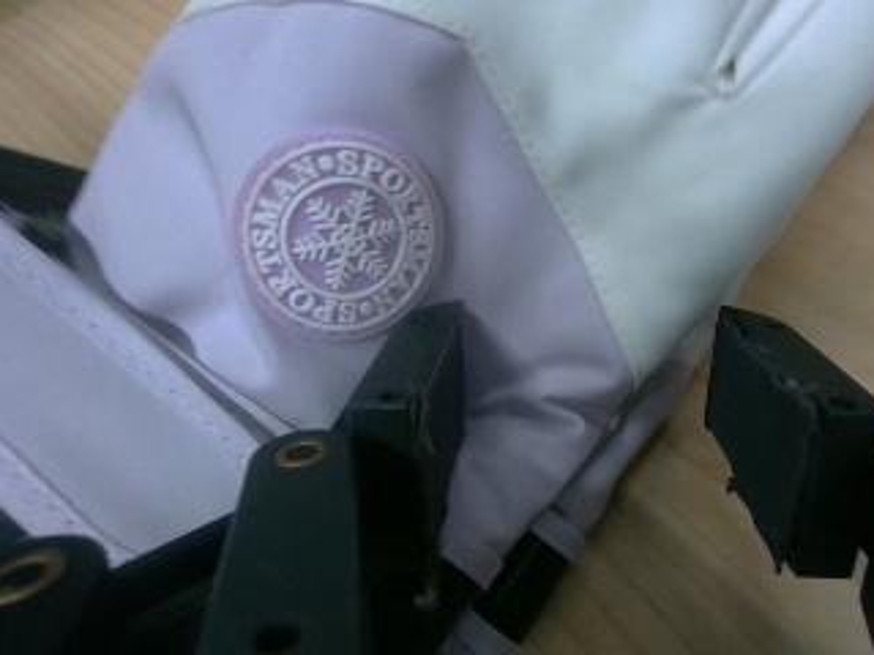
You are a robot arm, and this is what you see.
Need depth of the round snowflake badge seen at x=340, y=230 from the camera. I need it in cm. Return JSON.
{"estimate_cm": 8.6}
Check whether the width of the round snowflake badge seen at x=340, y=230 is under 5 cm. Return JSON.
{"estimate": true}
